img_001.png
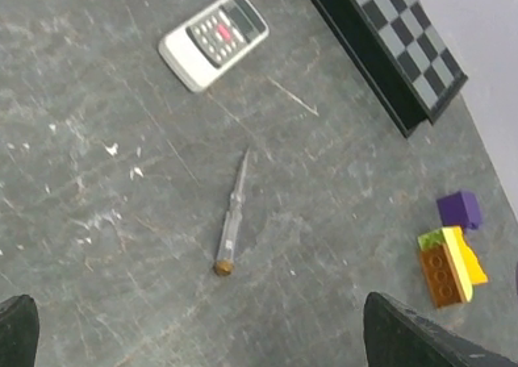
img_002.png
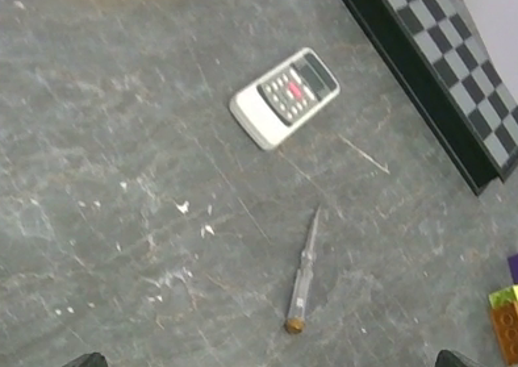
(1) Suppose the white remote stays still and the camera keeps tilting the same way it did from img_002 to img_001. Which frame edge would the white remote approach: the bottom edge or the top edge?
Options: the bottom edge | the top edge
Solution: the top edge
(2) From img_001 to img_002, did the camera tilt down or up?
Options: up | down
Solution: up
